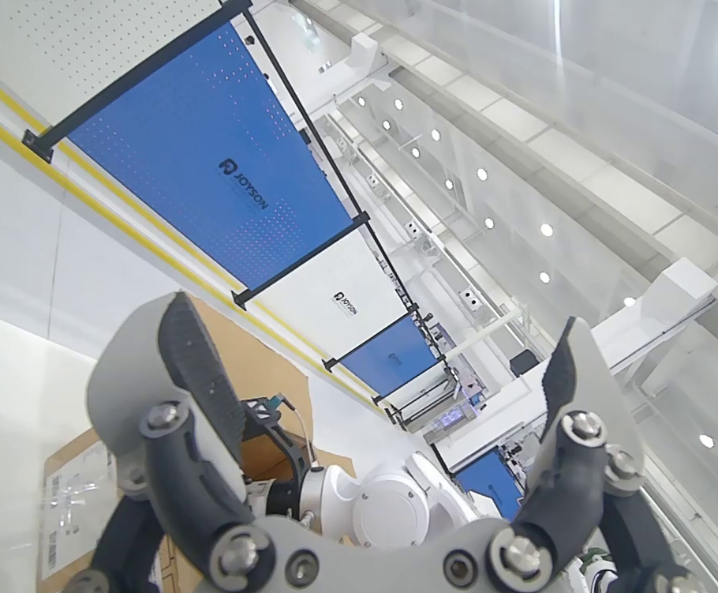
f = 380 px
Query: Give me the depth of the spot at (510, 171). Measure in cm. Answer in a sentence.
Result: From where the picture was taken, the spot at (510, 171) is about 597 cm away.
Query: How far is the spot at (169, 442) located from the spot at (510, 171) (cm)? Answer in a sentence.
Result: The actual distance between the spot at (169, 442) and the spot at (510, 171) is close to 672 cm.
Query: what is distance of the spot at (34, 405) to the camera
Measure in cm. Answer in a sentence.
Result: Judging by eye, the spot at (34, 405) is 42 cm from the camera.
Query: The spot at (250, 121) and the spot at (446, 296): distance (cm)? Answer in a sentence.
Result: Taking depth into account, the spot at (250, 121) and the spot at (446, 296) are 562 cm apart.
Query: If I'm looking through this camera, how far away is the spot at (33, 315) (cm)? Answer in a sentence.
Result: Looking through the camera, the spot at (33, 315) is about 126 cm away.
